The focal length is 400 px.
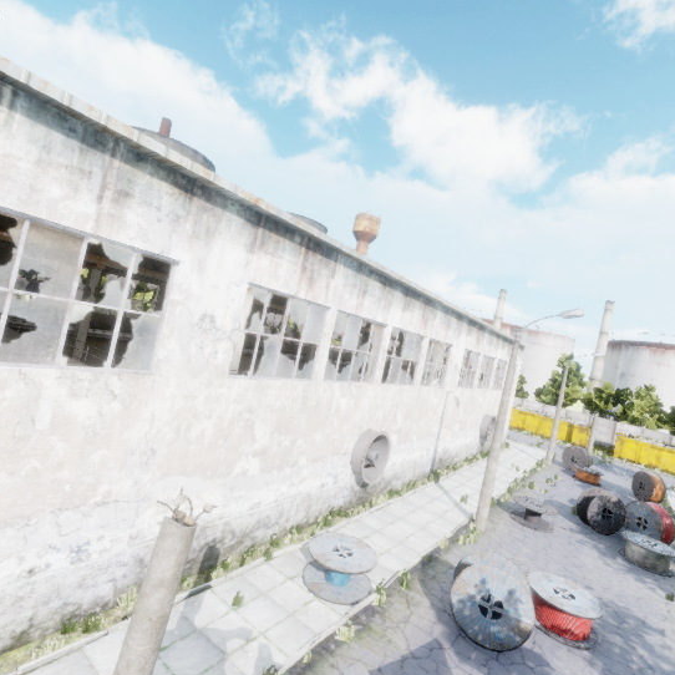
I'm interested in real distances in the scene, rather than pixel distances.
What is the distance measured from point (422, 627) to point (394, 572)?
237 cm

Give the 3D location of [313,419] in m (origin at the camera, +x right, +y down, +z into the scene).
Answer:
(-0.81, 2.83, 14.03)

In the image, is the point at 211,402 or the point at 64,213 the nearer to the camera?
the point at 64,213

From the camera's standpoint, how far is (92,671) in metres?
7.84

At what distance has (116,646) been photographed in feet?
27.6

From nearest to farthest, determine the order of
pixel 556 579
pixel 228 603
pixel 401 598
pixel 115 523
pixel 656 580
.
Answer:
pixel 115 523, pixel 228 603, pixel 401 598, pixel 556 579, pixel 656 580

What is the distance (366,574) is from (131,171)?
41.6 feet

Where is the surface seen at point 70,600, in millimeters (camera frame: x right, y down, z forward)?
(-5504, 5446, 8666)

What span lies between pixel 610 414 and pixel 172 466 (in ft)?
204

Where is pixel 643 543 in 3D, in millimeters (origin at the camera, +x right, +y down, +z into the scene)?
(13652, 9170, 17310)

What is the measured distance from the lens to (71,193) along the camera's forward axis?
737cm

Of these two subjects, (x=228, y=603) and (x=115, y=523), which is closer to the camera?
(x=115, y=523)

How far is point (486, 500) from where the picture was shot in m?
17.5

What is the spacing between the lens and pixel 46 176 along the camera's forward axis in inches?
278

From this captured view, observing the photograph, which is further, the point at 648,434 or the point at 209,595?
the point at 648,434

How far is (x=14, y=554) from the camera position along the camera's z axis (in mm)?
7726

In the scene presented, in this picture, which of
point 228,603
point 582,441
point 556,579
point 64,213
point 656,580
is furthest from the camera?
point 582,441

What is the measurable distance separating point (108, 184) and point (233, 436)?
6857 mm

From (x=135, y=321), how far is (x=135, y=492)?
801 inches

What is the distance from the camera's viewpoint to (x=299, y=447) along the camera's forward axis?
45.0 ft

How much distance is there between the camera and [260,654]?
8.89m

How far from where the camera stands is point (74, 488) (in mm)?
8325

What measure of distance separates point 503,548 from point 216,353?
14.1m
